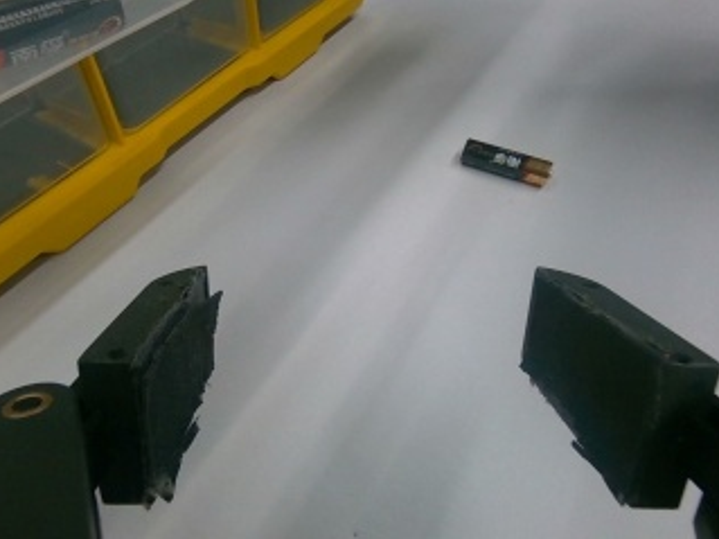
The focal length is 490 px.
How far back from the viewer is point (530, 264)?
0.246 meters

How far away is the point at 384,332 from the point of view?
0.217m

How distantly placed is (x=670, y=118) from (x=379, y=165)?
0.659ft

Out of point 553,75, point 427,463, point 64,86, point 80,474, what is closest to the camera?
point 80,474

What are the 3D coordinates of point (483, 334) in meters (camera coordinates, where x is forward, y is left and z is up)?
(0.218, -0.054, -0.029)

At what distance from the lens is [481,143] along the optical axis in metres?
0.287

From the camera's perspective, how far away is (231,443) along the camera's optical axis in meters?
0.182

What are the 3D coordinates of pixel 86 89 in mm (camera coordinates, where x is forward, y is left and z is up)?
(219, 128, 85)

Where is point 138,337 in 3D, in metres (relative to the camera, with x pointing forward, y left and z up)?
(0.070, 0.033, -0.010)

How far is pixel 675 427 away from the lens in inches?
2.87

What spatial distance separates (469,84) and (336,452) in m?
0.275

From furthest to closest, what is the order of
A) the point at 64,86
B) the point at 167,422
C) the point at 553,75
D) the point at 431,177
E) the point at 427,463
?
the point at 553,75 > the point at 431,177 > the point at 64,86 > the point at 427,463 > the point at 167,422

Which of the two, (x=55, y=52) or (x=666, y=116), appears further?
(x=666, y=116)

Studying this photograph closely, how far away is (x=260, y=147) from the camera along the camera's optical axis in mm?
296

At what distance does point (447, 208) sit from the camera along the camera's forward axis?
26.9cm

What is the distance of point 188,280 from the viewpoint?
0.088m

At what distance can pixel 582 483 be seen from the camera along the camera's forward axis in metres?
0.181

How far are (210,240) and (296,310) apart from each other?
0.206 ft

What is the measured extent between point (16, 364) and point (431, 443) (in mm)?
175

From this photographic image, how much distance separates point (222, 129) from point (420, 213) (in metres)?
0.139

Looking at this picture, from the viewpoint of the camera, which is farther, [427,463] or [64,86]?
[64,86]

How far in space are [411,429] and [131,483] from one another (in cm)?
13.6

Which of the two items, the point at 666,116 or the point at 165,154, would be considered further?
the point at 666,116
